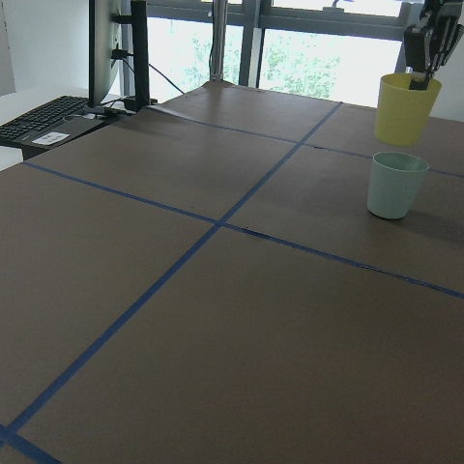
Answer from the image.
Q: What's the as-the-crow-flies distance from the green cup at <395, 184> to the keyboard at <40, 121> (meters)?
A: 0.925 m.
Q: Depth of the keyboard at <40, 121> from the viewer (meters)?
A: 1.209 m.
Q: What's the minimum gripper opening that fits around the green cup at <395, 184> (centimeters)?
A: 6.8 cm.
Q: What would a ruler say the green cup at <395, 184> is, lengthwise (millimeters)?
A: 106 mm.
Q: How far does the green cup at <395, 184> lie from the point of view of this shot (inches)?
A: 25.3 in.
